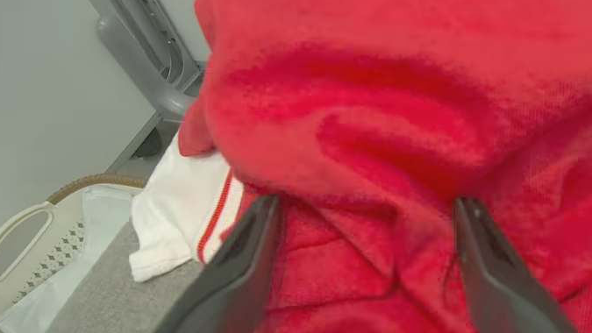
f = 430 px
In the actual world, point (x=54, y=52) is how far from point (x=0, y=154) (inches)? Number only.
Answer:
5.7
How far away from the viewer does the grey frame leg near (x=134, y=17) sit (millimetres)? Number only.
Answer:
698
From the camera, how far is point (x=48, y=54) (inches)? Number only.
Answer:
22.7
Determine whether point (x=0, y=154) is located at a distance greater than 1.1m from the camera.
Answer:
no
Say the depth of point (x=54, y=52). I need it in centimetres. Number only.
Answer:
58.5
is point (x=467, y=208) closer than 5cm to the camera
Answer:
no
